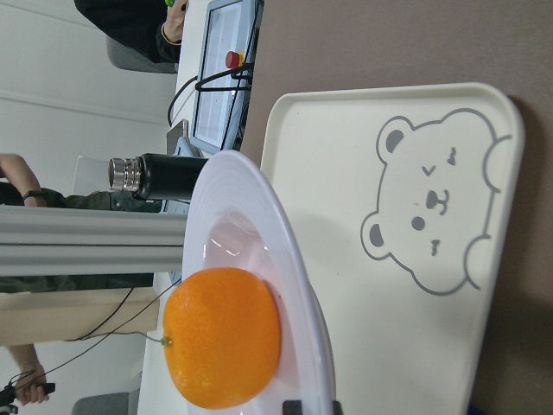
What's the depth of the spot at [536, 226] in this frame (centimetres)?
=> 18.2
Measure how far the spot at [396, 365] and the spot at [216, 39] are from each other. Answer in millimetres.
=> 606
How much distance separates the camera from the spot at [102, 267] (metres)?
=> 0.379
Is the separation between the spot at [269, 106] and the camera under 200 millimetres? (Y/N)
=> N
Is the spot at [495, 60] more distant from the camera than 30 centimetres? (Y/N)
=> N
